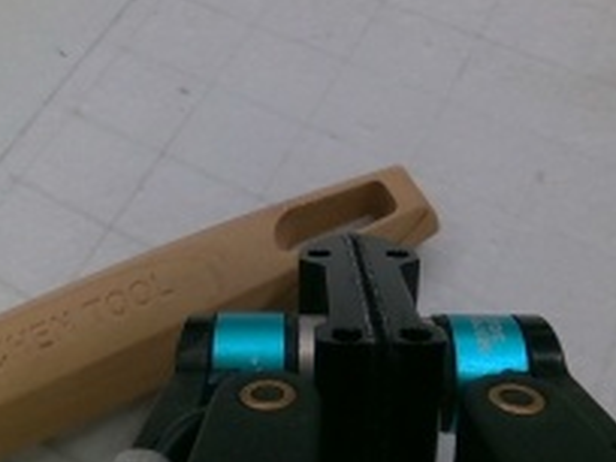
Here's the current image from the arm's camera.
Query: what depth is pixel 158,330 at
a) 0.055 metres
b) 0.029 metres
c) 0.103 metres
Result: c
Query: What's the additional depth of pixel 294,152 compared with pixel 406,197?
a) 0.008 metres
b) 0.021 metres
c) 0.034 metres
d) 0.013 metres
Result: c
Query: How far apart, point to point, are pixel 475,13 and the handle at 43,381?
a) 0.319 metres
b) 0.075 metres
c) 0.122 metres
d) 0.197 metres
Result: c
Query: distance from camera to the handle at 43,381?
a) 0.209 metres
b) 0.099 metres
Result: b
